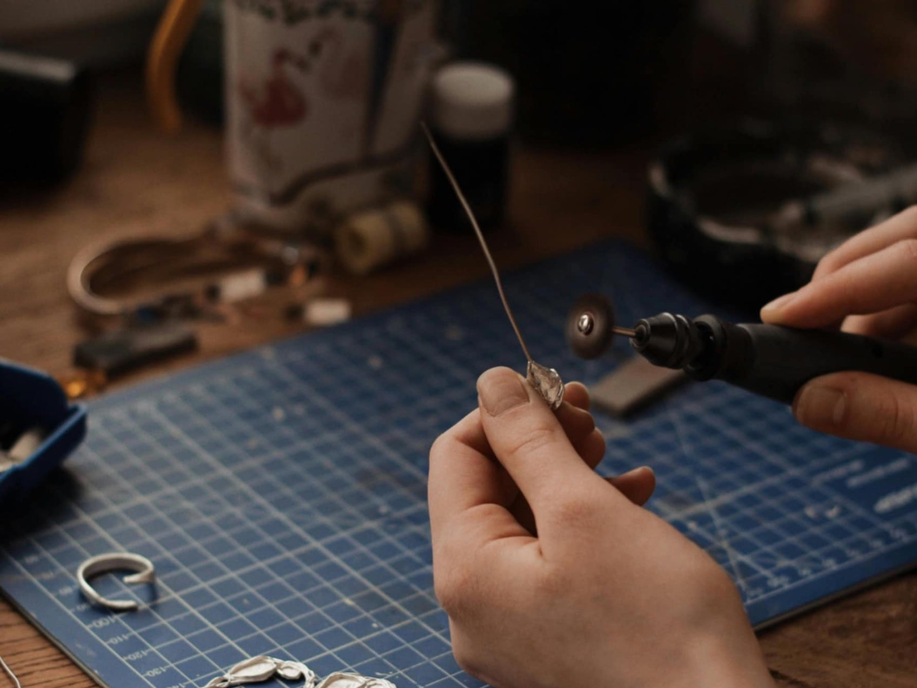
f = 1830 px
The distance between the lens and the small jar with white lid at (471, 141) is 27.9 inches.
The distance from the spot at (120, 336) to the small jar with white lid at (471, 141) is 6.4 inches.
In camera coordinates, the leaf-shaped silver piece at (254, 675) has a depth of 18.9 inches.
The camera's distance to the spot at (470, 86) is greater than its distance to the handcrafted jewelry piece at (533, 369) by 9.0 inches.
